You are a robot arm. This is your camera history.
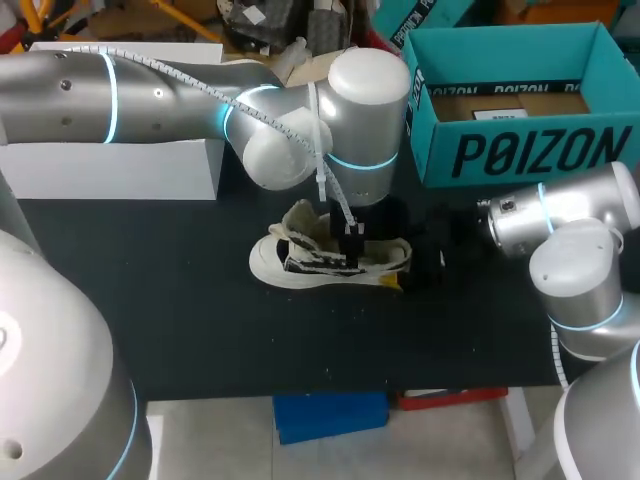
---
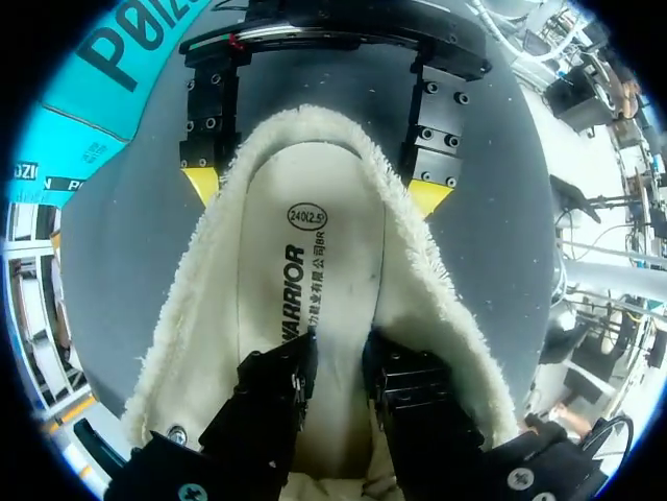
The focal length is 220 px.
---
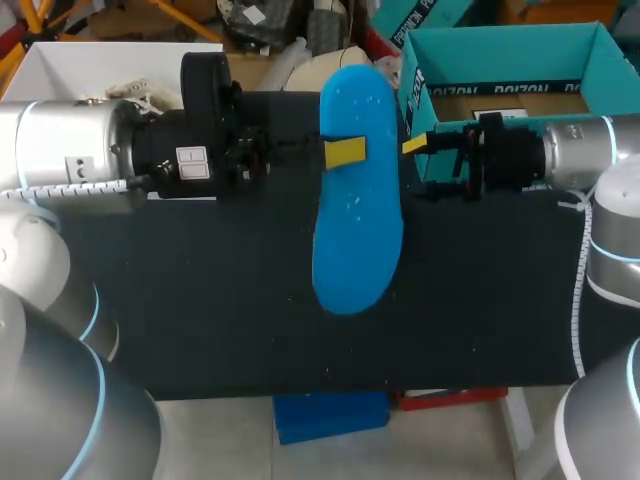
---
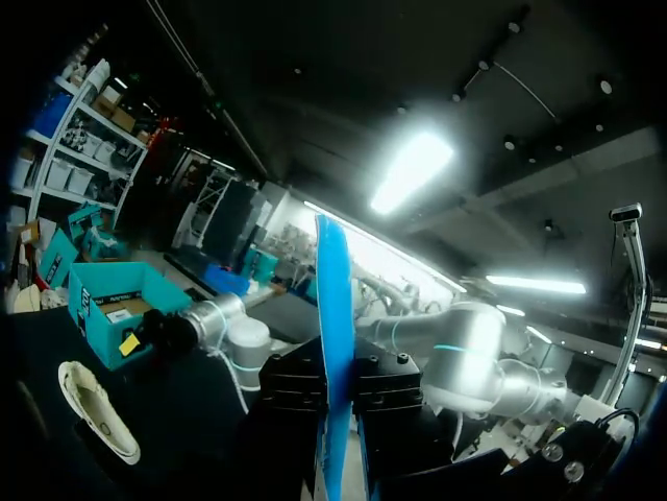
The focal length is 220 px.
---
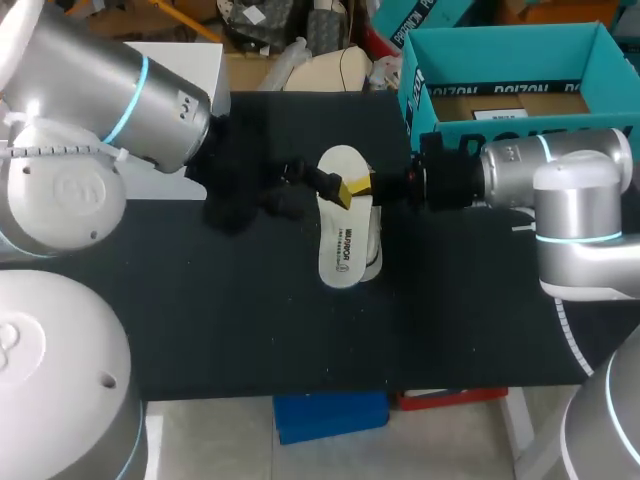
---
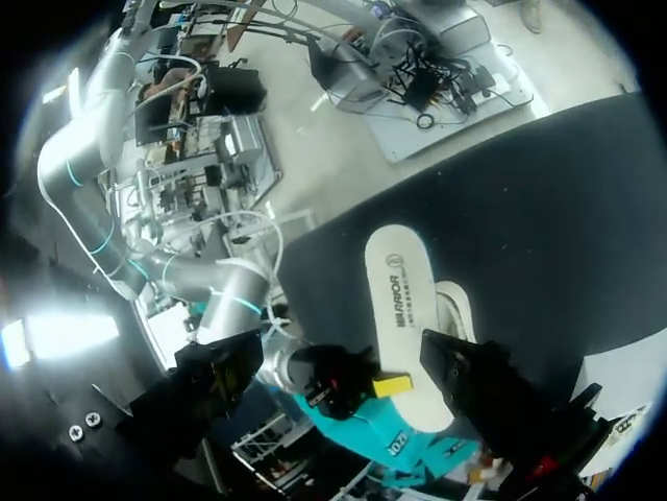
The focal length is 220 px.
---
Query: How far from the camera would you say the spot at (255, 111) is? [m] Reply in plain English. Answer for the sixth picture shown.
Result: The camera is separated from the spot at (255, 111) by 1.651 m.
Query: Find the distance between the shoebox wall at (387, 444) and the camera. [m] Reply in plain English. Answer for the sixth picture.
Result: The shoebox wall at (387, 444) has a depth from the camera of 0.343 m.
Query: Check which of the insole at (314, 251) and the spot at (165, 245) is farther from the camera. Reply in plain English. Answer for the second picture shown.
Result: Depth comparison of the insole at (314, 251) and the spot at (165, 245): the farther is the spot at (165, 245).
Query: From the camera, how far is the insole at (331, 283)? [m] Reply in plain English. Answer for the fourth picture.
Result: The photo places the insole at (331, 283) at a depth of 0.088 m.
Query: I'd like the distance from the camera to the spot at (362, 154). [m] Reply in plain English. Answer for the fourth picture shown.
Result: From the look of it, the spot at (362, 154) is 3.604 m from the camera.
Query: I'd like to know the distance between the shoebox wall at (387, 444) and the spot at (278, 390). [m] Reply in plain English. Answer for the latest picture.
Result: Measured in 3D, the distance from the shoebox wall at (387, 444) to the spot at (278, 390) is 1.234 m.
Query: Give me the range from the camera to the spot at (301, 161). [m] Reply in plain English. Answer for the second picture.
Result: Seen from the camera, the spot at (301, 161) lies at a depth of 0.090 m.
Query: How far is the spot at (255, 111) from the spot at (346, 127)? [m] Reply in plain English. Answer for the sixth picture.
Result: The distance separating the spot at (255, 111) and the spot at (346, 127) is roughly 1.158 m.
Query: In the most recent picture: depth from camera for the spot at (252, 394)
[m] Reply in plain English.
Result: Along the camera's viewing axis, the spot at (252, 394) is 1.387 m out.
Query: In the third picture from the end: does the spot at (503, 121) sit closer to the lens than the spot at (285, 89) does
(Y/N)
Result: Y
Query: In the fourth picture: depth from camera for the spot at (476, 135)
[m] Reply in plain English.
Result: From the look of it, the spot at (476, 135) is 1.891 m from the camera.
